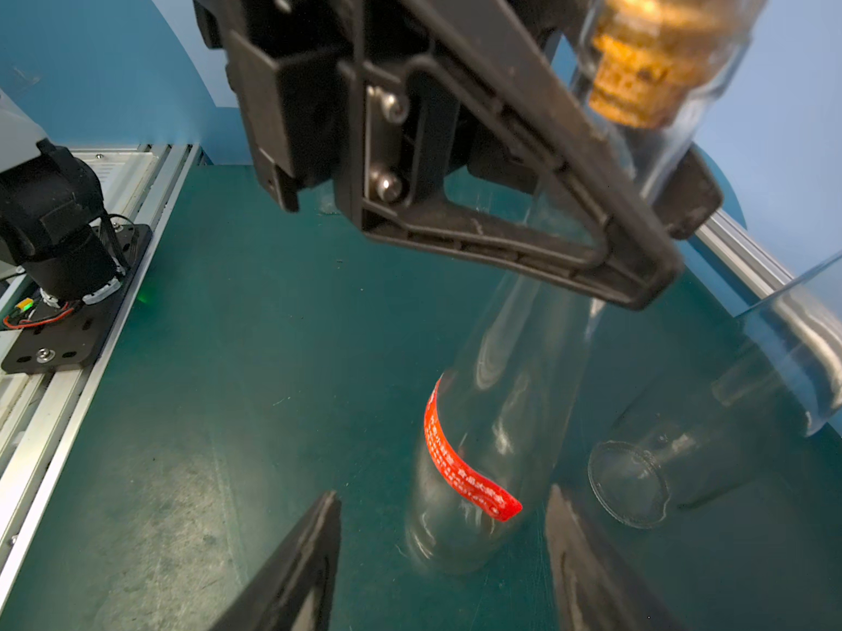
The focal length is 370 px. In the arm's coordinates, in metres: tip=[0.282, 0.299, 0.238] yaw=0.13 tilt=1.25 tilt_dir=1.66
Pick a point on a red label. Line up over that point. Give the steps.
Red label: pixel (478, 489)
Going straight down, the gripper lands at: (393, 630)
Error right in the picture ~ 0.030 m
Error up in the picture ~ 0.036 m
Picture right, in the arm's axes = (cos(yaw), sin(yaw)) = (cos(0.13), sin(0.13)) = (0.992, 0.130)
Picture up, in the arm's axes = (-sin(yaw), cos(yaw)) = (-0.130, 0.992)
Move = error right * picture right + error up * picture up = 0.030 * (0.992, 0.130) + 0.036 * (-0.130, 0.992) = (0.025, 0.040) m
New position = tip + move = (0.282, 0.299) + (0.025, 0.040) = (0.307, 0.339) m
Distance to move = sqrt(0.025**2 + 0.040**2) = 0.047 m
Lined up before the move (within 0.02 m)? 0.047 >= 0.02, so no
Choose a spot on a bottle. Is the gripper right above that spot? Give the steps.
Bottle: pixel (660, 53)
Going straight down, the gripper lands at: (393, 630)
Error right in the picture ~ 0.027 m
Error up in the picture ~ 0.047 m
Picture right, in the arm's axes = (cos(yaw), sin(yaw)) = (cos(0.13), sin(0.13)) = (0.992, 0.130)
Picture up, in the arm's axes = (-sin(yaw), cos(yaw)) = (-0.130, 0.992)
Move = error right * picture right + error up * picture up = 0.027 * (0.992, 0.130) + 0.047 * (-0.130, 0.992) = (0.021, 0.050) m
New position = tip + move = (0.282, 0.299) + (0.021, 0.050) = (0.303, 0.349) m
Distance to move = sqrt(0.021**2 + 0.050**2) = 0.054 m
Lined up (within 0.02 m)? 0.054 >= 0.02, so no
